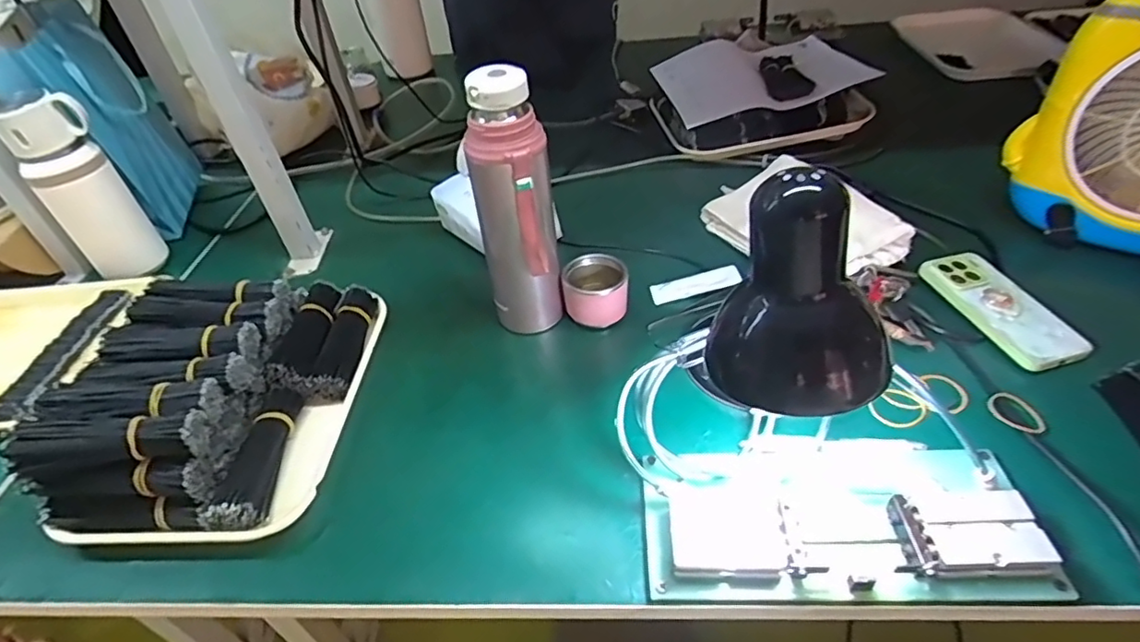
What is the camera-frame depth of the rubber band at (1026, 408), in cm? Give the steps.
Edges: (988, 397), (1046, 430)
True size across the line of sight: about 5.8 cm
Size in pixels = sqrt((1046 - 988)^2 + (430 - 397)^2) = 67 px
Focal length: about 590 px
Distance = focal length * true size / size in pixels = 590 * 5.8 / 67 = 51.1 cm
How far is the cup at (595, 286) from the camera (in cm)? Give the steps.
Edges: (595, 253), (595, 328)
True size across the line of sight: about 8.1 cm
Size in pixels = 328 - 253 = 75 px
Distance = focal length * true size / size in pixels = 590 * 8.1 / 75 = 63.7 cm
